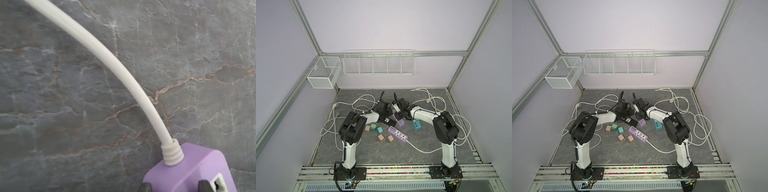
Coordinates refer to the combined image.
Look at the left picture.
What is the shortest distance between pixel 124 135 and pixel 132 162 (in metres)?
0.017

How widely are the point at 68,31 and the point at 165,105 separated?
0.073 meters

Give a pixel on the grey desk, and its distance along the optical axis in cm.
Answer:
(214, 25), 14.8 cm

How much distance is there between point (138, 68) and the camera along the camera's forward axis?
0.119 m

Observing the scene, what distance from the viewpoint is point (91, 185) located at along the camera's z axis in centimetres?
10.4

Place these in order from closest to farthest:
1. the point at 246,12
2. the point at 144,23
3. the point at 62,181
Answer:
the point at 62,181, the point at 144,23, the point at 246,12

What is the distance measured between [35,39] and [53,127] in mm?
44

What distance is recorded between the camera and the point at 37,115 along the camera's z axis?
0.327ft

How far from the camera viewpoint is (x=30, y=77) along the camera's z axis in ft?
0.329

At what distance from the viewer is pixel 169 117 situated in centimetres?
12.3

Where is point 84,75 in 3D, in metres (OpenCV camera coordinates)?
(-0.024, -0.011, 0.108)

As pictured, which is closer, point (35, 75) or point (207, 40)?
point (35, 75)

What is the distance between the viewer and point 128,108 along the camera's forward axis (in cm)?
11.5

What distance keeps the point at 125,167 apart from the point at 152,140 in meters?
0.024

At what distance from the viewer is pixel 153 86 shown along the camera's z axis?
12.2 centimetres

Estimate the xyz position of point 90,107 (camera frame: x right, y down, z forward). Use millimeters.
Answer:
(-20, 6, 108)

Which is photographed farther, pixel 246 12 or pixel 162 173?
pixel 246 12

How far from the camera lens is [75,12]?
0.359 feet
